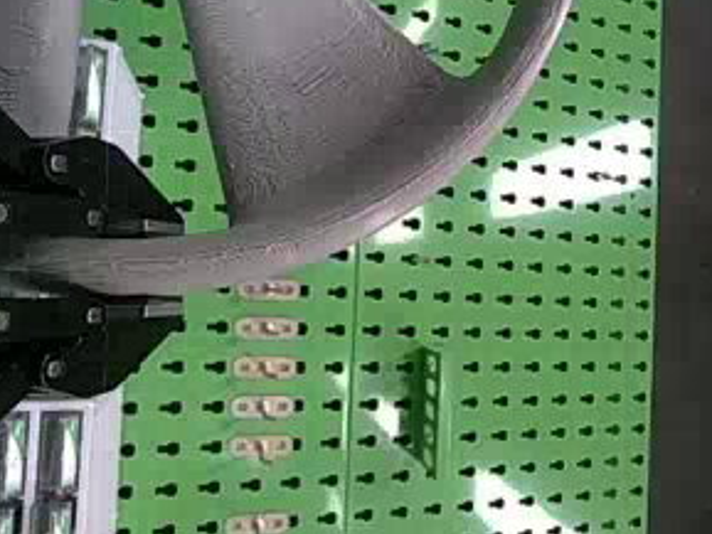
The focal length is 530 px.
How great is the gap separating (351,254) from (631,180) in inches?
16.26

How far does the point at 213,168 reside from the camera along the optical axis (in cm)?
59.7

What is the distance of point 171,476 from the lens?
578 millimetres

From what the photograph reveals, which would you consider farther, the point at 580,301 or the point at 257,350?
the point at 580,301

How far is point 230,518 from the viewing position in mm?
588

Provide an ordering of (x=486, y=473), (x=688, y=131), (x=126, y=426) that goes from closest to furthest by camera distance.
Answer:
1. (x=126, y=426)
2. (x=486, y=473)
3. (x=688, y=131)

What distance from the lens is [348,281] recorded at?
2.043ft

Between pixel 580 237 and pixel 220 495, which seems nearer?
pixel 220 495

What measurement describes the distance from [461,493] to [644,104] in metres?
0.586

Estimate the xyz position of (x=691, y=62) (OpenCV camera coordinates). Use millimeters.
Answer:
(637, -390, 959)

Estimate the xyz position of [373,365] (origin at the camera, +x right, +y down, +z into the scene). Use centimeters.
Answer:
(2.2, 11.7, 63.5)

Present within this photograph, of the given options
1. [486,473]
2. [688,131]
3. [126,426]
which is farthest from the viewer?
[688,131]

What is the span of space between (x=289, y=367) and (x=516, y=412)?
11.51 inches

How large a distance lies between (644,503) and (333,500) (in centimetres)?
43.2

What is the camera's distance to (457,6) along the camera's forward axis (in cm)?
66.0

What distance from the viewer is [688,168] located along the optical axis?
94.9 cm

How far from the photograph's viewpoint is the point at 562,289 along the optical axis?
684 mm

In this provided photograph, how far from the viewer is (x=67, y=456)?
0.438m

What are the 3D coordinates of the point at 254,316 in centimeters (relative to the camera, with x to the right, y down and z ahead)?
(-11.0, 5.5, 60.0)

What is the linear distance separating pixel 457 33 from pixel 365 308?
0.363 meters

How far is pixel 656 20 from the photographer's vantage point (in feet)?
2.388

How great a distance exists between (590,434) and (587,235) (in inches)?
10.58
